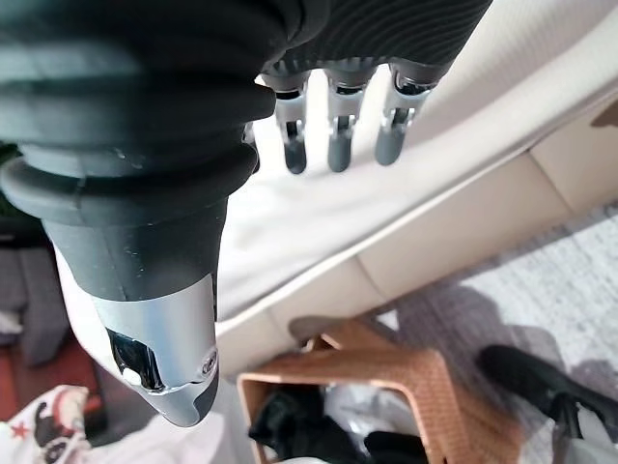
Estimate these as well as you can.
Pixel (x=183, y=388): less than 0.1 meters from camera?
Yes.
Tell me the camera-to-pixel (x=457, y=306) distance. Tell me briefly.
That's 0.603 meters.
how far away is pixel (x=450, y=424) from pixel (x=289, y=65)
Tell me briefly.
Roughly 0.514 meters.
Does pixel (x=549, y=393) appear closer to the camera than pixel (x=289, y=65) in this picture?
No.
